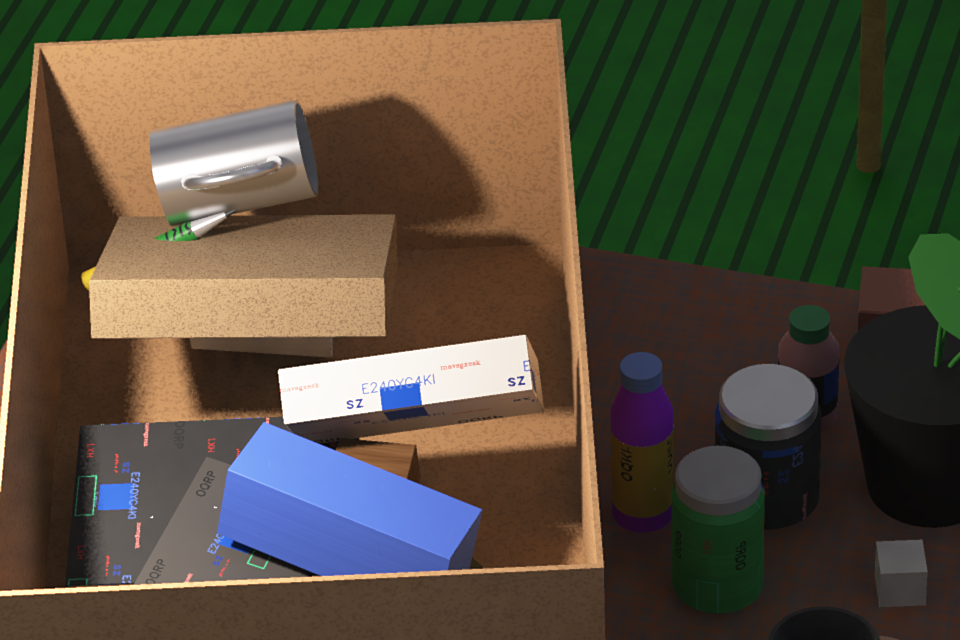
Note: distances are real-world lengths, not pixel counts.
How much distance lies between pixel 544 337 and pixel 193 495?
39.5 centimetres

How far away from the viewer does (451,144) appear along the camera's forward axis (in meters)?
3.095

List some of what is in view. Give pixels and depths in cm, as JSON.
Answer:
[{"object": "jar", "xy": [775, 436], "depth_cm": 284.5}, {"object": "box", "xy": [412, 390], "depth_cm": 276.7}]

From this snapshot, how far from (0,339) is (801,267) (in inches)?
35.45

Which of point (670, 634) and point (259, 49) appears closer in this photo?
point (670, 634)

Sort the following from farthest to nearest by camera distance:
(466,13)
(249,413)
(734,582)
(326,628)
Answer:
1. (466,13)
2. (249,413)
3. (734,582)
4. (326,628)

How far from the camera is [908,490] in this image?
2876mm

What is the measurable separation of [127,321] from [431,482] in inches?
10.67

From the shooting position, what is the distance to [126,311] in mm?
2841

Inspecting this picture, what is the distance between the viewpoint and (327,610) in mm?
2585

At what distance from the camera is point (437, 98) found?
10.056 feet

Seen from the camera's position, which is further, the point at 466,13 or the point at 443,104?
the point at 466,13

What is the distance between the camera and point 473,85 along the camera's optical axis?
3058mm

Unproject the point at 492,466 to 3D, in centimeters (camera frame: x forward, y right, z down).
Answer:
(296.6, 0.9, 10.9)

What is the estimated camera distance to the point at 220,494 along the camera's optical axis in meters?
2.791

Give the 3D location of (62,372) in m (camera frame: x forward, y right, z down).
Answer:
(3.064, -0.321, 0.040)

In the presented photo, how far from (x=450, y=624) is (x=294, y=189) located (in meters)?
0.458

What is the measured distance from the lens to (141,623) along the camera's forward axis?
8.490 feet
